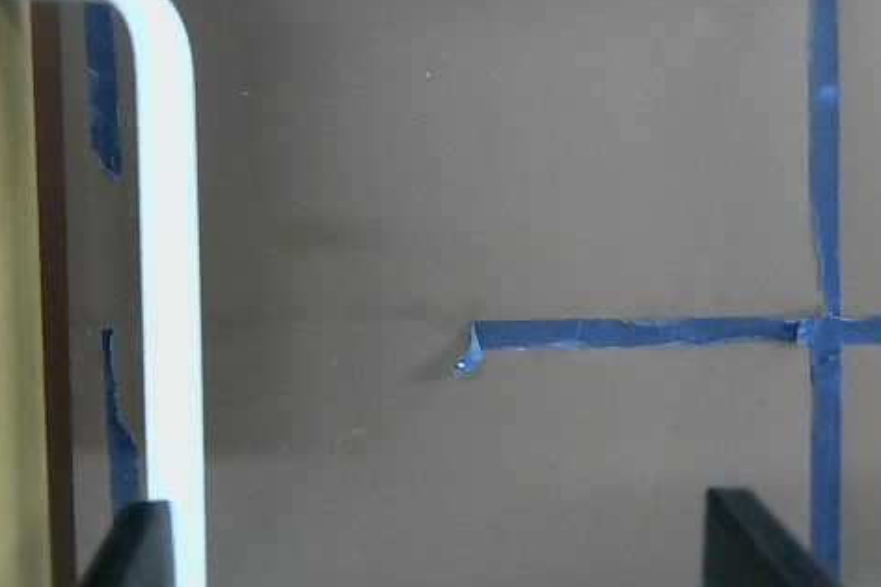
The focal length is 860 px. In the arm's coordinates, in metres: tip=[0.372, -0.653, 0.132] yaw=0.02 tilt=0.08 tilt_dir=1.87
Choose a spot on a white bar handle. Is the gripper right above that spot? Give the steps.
White bar handle: at (172, 315)
Where the gripper would land: (417, 368)
Gap right in the image ≈ -0.048 m
Gap up in the image ≈ 0.039 m
Image right, in the arm's axes = (cos(yaw), sin(yaw)) = (cos(0.02), sin(0.02)) = (1.000, 0.020)
Image up, in the arm's axes = (-sin(yaw), cos(yaw)) = (-0.020, 1.000)
Move = gap right × image right + gap up × image up = -0.048 × (1.000, 0.020) + 0.039 × (-0.020, 1.000) = (-0.049, 0.038) m
New position = tip + move = (0.372, -0.653) + (-0.049, 0.038) = (0.323, -0.615) m
Length of the move = √((-0.049)² + 0.038²) = 0.062 m
Lined up (within 0.02 m)? 0.062 ≥ 0.02, so no
